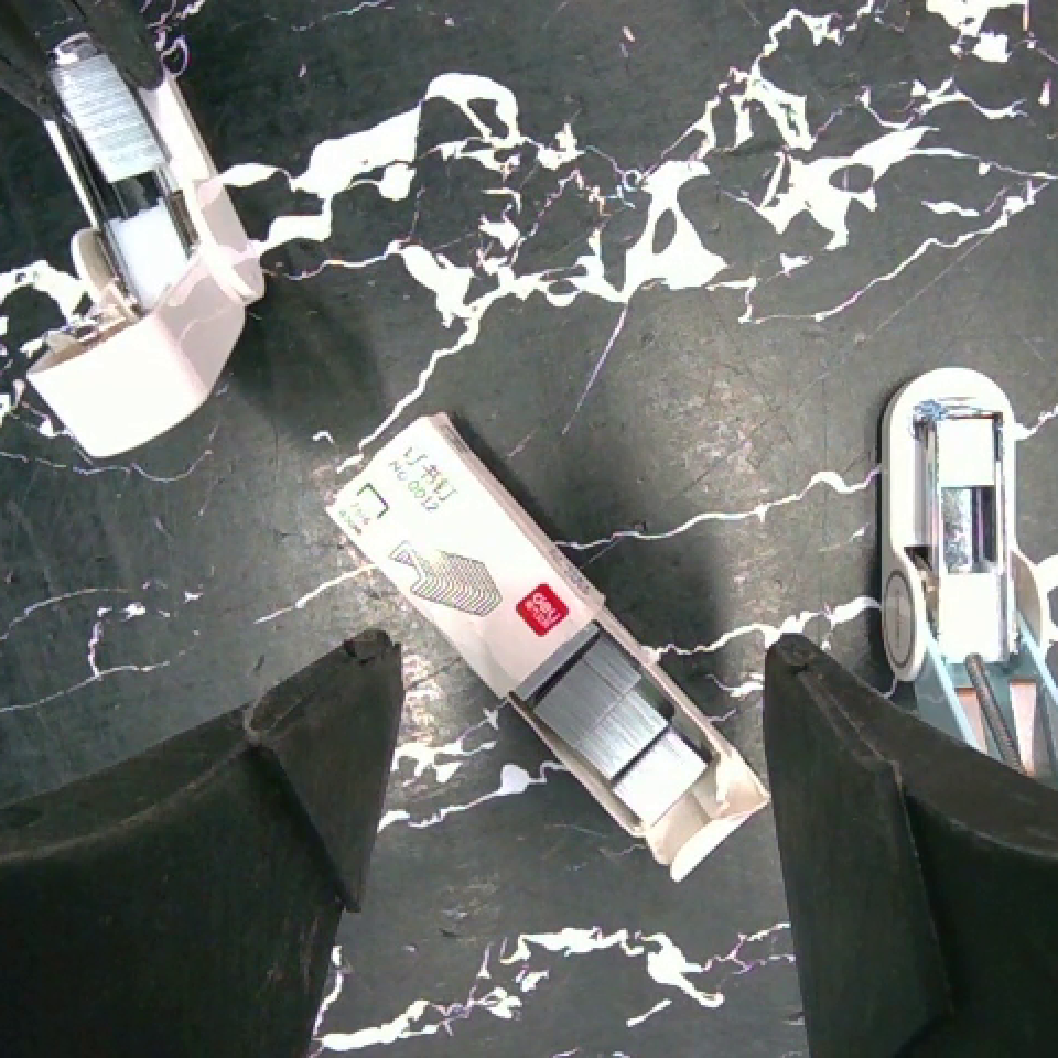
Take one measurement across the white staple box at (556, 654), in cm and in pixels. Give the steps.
Physical span ≈ 11.1 cm
Opposite edges: (377, 454), (724, 841)
Apparent span = sqrt((724 - 377)^2 + (841 - 454)^2) = 520 px
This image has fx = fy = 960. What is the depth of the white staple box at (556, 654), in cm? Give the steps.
Depth = focal length * physical span / apparent span = 960 * 11.1 / 520 = 20.5 cm
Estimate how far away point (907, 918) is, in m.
0.075
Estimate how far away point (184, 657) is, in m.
0.215
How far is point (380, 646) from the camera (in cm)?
13.9
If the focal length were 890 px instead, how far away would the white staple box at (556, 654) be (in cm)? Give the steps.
Depth = focal length * physical span / apparent span = 890 * 11.1 / 520 = 19.0 cm
